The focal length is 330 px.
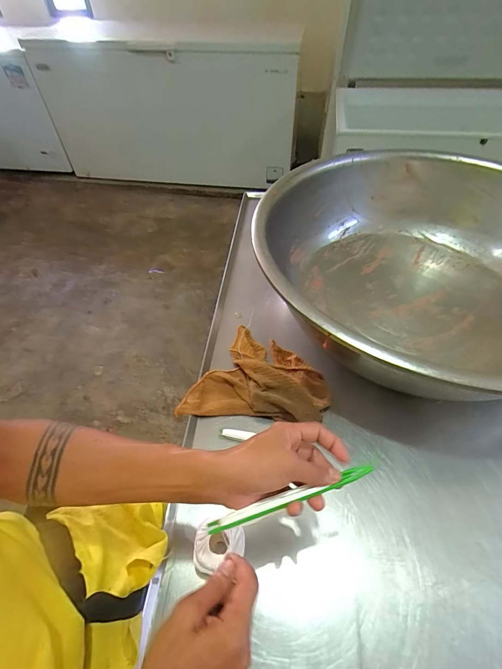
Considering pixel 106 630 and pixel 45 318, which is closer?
pixel 106 630

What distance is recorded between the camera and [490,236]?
2.899ft

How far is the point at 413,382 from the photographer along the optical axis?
58.7cm

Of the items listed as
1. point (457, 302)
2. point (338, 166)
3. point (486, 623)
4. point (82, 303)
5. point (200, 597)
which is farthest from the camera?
point (82, 303)

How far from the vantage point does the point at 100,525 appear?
46.6 centimetres

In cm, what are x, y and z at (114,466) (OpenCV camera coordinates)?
(-13.6, 13.2, 32.8)

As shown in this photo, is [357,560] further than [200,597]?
Yes

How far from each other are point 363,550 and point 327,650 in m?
0.132

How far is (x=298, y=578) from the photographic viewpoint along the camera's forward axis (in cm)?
49.8

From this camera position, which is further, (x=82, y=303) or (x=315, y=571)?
(x=82, y=303)

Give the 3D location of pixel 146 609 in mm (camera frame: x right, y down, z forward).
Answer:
(-147, 385, 461)

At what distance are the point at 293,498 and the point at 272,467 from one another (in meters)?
0.046

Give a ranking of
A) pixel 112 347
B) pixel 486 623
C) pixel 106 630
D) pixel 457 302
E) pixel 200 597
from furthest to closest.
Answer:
pixel 112 347 > pixel 457 302 > pixel 486 623 > pixel 106 630 > pixel 200 597

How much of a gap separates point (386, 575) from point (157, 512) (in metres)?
0.363

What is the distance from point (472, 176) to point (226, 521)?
3.366 ft

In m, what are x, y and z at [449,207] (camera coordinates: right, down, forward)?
(0.563, -0.360, 0.931)

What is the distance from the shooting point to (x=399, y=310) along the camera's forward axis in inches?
31.93

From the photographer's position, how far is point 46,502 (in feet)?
1.071

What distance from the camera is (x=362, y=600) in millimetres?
469

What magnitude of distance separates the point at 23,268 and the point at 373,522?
95.91 inches

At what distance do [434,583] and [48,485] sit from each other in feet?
1.740

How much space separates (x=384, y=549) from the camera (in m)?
0.503

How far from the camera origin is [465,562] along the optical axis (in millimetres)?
490
